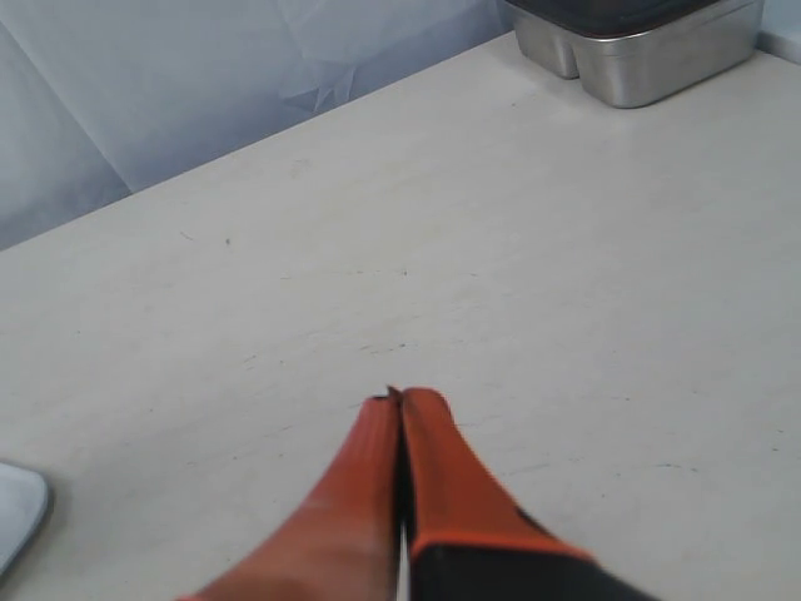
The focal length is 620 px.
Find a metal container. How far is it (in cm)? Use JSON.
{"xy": [637, 44], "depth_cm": 43.2}
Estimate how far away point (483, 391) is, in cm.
32.0
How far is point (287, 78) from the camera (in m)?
0.69
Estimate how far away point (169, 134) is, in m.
0.70
